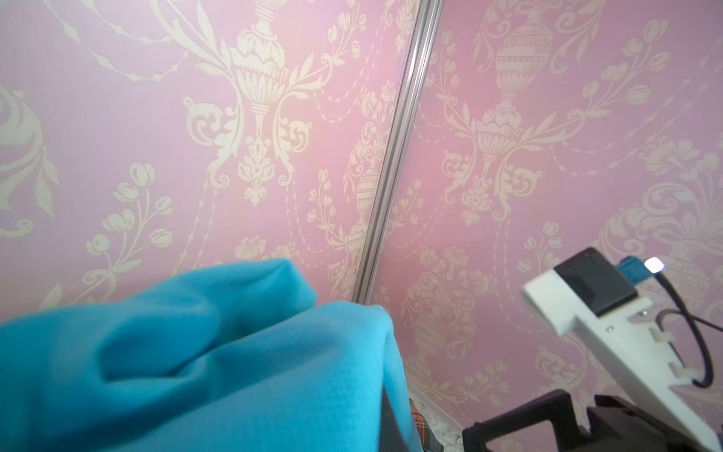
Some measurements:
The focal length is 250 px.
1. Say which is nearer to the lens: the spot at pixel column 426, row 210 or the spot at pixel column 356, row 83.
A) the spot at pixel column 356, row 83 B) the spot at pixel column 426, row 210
A
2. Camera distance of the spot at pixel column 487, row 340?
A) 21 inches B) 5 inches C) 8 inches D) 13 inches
A
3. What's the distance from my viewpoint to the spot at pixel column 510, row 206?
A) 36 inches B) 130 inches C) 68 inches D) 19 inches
D
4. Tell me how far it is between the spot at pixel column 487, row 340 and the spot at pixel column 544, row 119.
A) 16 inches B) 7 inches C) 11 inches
A
